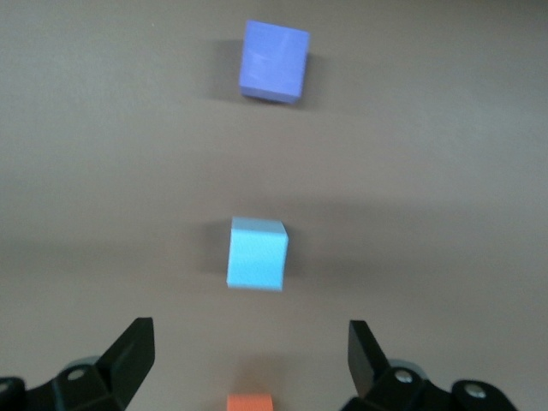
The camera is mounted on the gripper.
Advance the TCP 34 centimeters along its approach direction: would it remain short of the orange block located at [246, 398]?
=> No.
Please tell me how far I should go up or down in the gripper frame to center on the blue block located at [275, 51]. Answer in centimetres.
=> up 18.9
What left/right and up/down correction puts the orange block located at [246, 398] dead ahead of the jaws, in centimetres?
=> left 2.8, down 23.2
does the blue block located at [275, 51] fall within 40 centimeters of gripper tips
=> Yes.
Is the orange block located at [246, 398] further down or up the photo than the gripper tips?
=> Down.
